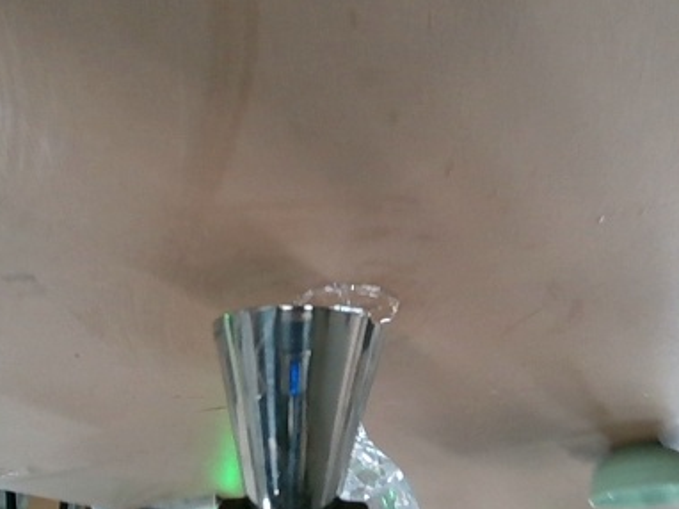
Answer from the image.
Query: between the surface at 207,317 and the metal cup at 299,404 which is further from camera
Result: the surface at 207,317
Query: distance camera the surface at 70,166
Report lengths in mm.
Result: 319 mm
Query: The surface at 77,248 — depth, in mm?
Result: 380 mm
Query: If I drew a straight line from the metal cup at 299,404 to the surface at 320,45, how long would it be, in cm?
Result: 16.7 cm
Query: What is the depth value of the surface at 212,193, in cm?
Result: 34.3 cm
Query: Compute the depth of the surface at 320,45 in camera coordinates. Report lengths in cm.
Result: 26.6 cm
